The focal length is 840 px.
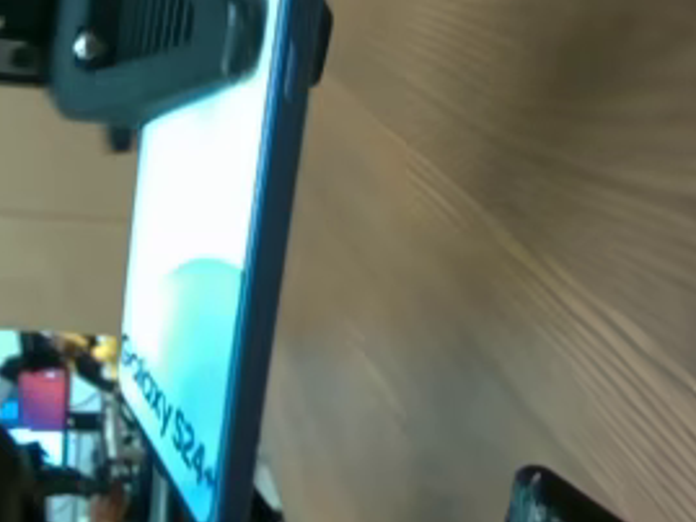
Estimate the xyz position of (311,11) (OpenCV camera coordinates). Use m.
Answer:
(-0.006, -0.042, 0.139)

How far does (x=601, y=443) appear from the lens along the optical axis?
0.387 meters

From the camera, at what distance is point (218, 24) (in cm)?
14.5

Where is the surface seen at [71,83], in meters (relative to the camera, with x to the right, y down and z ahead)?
(-0.066, -0.042, 0.192)

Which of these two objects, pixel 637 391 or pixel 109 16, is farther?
pixel 637 391

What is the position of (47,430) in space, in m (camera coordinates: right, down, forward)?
(-1.156, 0.653, 3.163)

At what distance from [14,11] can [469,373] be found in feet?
1.186

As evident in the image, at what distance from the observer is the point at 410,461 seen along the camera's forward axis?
57.0 cm

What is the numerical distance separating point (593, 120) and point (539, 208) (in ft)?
0.186

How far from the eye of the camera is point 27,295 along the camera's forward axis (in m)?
0.975

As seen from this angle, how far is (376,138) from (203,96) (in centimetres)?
49.3

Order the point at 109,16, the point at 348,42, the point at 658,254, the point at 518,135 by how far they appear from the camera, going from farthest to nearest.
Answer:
the point at 348,42 > the point at 518,135 > the point at 658,254 > the point at 109,16

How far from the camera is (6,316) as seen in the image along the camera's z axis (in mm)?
976

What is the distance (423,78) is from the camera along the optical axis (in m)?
0.571

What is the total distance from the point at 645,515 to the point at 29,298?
79.5cm

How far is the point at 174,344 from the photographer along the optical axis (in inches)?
7.21

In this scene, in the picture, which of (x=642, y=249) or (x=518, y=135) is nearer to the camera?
(x=642, y=249)

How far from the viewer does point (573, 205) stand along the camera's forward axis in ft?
1.348

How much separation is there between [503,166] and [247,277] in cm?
33.9

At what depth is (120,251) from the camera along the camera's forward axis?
0.989 metres

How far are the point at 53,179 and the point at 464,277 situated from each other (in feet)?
1.977

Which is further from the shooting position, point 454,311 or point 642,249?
point 454,311

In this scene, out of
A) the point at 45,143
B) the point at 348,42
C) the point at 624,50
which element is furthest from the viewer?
the point at 45,143
